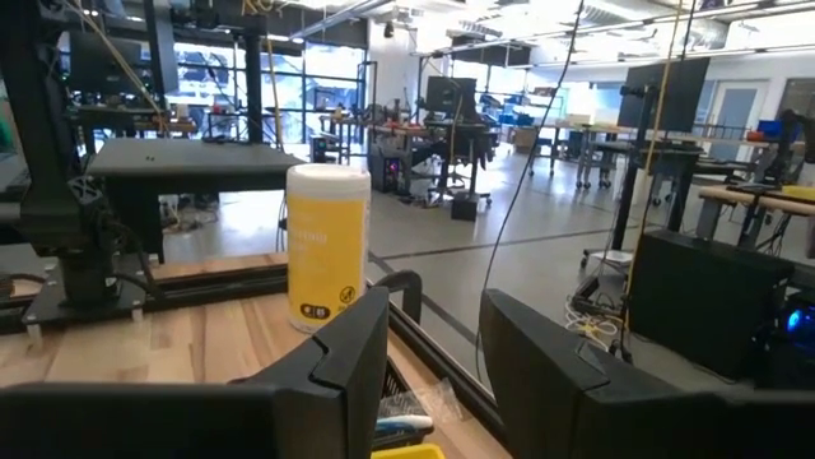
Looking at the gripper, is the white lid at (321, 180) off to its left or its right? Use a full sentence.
Aligning the TCP with the white lid at (321, 180) requires a shift to the left.
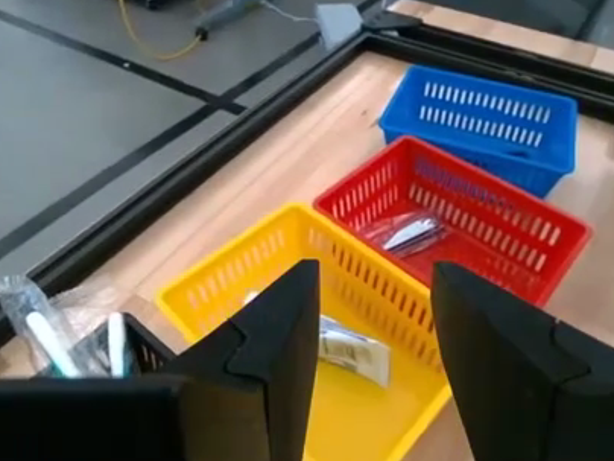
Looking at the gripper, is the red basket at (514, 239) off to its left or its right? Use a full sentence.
Aligning the TCP with the red basket at (514, 239) requires a shift to the right.
